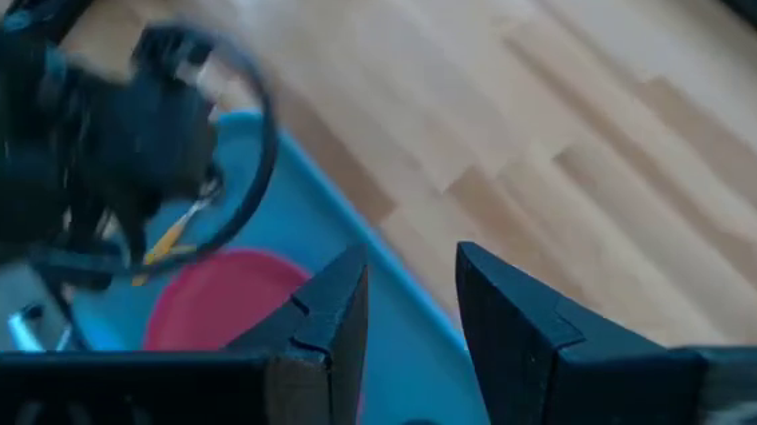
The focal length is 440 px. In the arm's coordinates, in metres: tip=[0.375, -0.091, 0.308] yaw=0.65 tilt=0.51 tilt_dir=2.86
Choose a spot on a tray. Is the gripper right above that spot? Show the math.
Tray: pixel (419, 384)
Where the gripper would land: (492, 219)
Error right in the image ≈ -0.070 m
Error up in the image ≈ -0.164 m
Image right, in the arm's axes = (cos(yaw), sin(yaw)) = (cos(0.65), sin(0.65)) = (0.796, 0.605)
Image up, in the arm's axes = (-sin(yaw), cos(yaw)) = (-0.605, 0.796)
Move = error right × image right + error up × image up = -0.070 × (0.796, 0.605) + (-0.164) × (-0.605, 0.796) = (0.043, -0.173) m
New position = tip + move = (0.375, -0.091) + (0.043, -0.173) = (0.418, -0.264) m
Distance to move = √(0.043² + (-0.173)²) = 0.178 m
Lined up (within 0.02 m)? 0.178 ≥ 0.02, so no
